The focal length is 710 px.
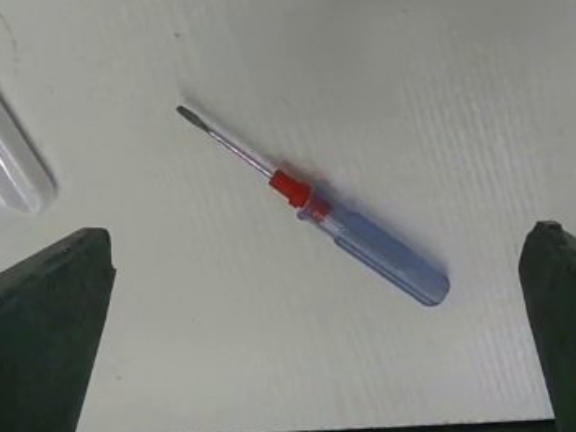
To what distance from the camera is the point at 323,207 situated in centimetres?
28.4

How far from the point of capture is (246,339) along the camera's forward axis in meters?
0.34

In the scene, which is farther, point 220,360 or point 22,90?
point 220,360

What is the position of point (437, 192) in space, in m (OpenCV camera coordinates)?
(0.059, -0.010, 0.277)

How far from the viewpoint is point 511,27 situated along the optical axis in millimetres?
238

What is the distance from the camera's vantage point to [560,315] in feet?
0.41

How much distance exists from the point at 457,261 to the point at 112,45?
165 mm

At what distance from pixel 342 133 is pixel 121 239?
0.395 feet

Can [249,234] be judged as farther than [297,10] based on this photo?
Yes

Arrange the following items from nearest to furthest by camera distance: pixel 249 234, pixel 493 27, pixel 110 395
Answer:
pixel 493 27, pixel 249 234, pixel 110 395

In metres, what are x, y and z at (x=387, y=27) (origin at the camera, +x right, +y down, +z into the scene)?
(0.036, -0.068, 0.250)

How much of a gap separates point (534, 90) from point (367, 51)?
6.2 centimetres

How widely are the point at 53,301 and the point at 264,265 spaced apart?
0.20 m

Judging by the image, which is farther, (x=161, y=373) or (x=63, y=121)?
(x=161, y=373)

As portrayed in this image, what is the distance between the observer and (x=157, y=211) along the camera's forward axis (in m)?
0.32

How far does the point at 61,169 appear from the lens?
320 mm

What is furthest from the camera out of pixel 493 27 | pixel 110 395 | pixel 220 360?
pixel 110 395

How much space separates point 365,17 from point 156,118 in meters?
0.10

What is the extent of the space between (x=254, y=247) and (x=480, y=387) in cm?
11.8

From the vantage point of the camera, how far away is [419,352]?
318 millimetres

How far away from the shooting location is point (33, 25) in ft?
0.94

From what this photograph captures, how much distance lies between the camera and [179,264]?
0.33 meters

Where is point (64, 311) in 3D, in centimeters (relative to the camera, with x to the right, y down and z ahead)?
(-3.8, 1.6, 12.5)
